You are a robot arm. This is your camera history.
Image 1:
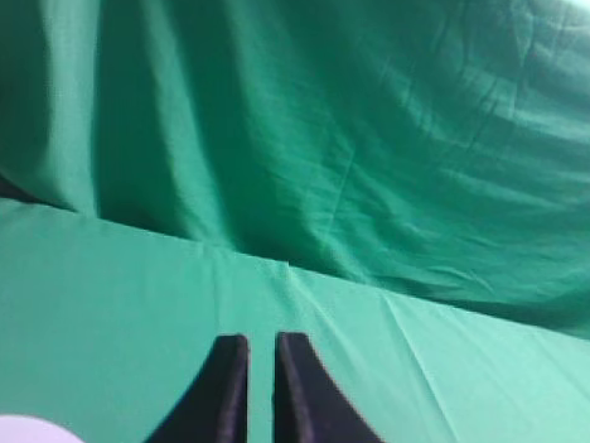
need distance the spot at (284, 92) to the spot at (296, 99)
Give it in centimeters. 1.7
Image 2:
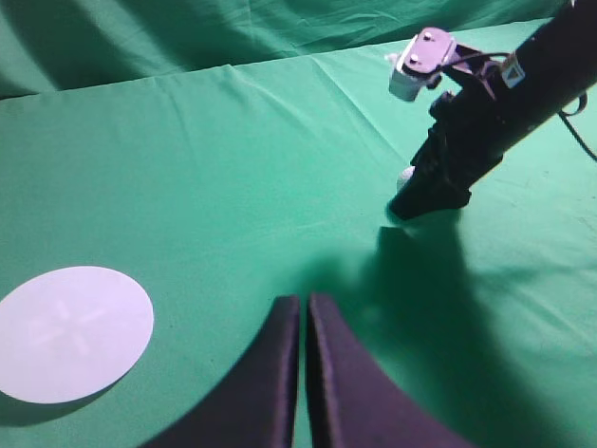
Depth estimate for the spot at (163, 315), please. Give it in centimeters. 37.3
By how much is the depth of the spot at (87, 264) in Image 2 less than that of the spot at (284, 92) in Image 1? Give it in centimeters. 32.4
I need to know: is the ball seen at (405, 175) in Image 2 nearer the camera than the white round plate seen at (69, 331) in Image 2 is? Nope
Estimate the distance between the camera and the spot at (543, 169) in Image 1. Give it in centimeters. 81.3
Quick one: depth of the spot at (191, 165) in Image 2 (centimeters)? 51.7
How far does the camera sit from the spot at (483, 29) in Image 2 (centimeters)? 80.7
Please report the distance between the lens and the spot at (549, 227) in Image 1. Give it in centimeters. 85.3
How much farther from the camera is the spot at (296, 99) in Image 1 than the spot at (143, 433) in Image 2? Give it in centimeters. 43.3
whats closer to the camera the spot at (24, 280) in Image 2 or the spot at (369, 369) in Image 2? spot at (369, 369) in Image 2
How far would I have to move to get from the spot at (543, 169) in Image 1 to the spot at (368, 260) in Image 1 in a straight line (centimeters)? 24.7
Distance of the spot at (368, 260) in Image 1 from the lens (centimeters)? 84.5
